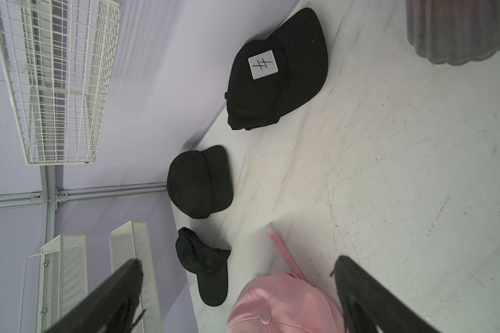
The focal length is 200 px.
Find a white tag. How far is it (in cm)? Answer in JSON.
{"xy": [262, 62], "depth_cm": 40.5}
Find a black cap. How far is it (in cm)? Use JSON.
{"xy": [274, 81], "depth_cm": 39.6}
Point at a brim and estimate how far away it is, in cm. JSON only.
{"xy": [298, 36], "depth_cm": 37.8}
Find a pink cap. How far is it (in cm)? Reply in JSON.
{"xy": [280, 307], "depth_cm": 32.1}
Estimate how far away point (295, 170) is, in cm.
41.2
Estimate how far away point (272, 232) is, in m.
0.45
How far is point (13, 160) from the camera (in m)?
0.52
